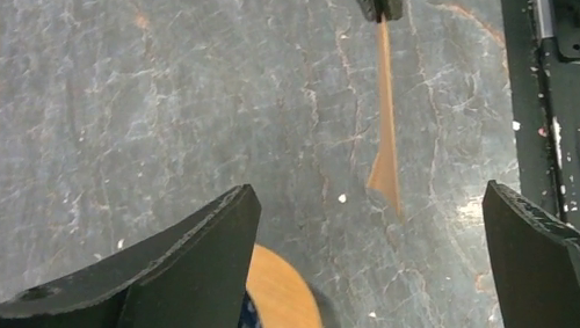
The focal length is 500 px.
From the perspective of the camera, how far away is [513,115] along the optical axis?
0.414 meters

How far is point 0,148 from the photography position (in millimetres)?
548

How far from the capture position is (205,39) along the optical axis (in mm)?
519

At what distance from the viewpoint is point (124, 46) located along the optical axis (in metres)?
0.544

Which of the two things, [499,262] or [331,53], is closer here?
[499,262]

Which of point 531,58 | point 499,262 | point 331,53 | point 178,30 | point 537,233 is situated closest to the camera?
point 537,233

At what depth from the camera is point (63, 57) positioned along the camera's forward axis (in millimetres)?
562

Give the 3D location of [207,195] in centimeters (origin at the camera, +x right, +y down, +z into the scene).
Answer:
(-7.2, 2.7, 47.0)

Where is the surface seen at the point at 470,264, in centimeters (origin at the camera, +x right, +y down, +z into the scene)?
(14.4, 8.1, 38.8)

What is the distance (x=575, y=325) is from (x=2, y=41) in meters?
0.645

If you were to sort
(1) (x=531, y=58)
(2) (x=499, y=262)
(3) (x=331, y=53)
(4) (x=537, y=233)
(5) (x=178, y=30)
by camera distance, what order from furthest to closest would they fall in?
(5) (x=178, y=30)
(3) (x=331, y=53)
(1) (x=531, y=58)
(2) (x=499, y=262)
(4) (x=537, y=233)

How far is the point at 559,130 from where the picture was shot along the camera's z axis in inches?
15.46

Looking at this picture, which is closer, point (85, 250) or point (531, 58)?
point (531, 58)

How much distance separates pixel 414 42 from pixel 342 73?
0.074m

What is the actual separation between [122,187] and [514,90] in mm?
370

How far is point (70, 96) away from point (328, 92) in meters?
0.267

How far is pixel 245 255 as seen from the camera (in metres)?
0.136

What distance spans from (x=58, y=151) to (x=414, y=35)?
0.362 m

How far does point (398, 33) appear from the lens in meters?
0.461

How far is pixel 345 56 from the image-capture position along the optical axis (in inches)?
18.51

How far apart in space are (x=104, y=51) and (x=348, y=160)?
0.287m

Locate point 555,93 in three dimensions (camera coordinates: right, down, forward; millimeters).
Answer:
(229, -61, 402)

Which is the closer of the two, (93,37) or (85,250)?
(85,250)
